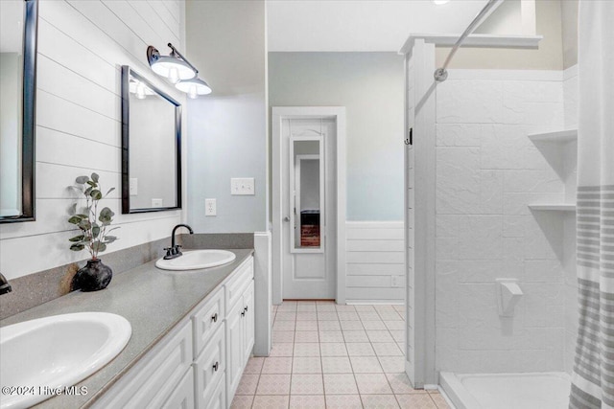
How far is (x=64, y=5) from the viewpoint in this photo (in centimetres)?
115

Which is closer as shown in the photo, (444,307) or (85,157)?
(85,157)

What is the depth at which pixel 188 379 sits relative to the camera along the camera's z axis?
1.05 m

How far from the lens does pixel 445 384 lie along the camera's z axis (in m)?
1.71

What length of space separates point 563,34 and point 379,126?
1.62 metres

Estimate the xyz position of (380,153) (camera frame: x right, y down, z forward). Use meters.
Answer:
(0.79, -0.55, 3.17)

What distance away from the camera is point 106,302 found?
40.8 inches

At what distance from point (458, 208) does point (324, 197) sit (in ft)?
5.47

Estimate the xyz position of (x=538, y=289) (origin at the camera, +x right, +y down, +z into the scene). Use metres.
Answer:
(1.38, 0.51, 1.75)

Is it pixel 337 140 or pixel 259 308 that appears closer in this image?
pixel 259 308

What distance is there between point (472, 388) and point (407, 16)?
113 inches

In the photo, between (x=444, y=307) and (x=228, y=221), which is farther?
(x=228, y=221)

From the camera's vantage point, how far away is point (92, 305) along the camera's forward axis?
1.00 meters

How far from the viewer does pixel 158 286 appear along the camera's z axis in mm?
1223

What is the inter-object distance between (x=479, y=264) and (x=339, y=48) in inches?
98.9

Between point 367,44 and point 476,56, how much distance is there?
1532 mm

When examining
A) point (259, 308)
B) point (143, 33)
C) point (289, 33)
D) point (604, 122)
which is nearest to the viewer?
point (604, 122)

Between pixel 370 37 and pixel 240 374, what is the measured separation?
308cm

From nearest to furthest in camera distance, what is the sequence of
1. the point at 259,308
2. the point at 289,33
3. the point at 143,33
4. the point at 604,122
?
the point at 604,122, the point at 143,33, the point at 259,308, the point at 289,33

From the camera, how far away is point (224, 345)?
55.9 inches

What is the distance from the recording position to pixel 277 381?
6.10ft

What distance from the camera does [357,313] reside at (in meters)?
2.96

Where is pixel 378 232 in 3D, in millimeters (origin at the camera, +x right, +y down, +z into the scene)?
(769, 299, 3160)
